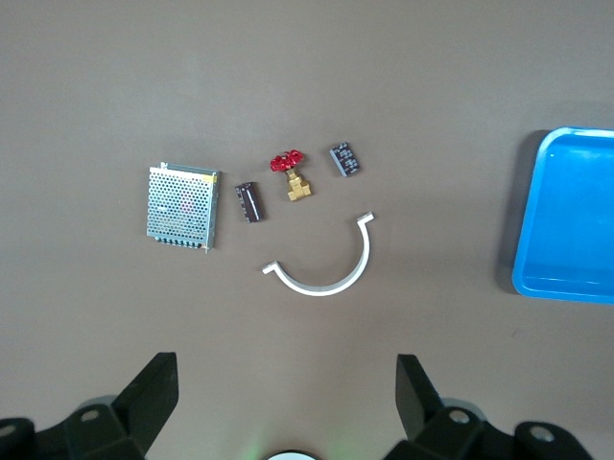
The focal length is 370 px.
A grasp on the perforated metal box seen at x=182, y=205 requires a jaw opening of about 4.1 inches.
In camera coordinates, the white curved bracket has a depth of 24.2 inches.
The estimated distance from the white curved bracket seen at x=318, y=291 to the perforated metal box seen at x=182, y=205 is 10.1 inches.
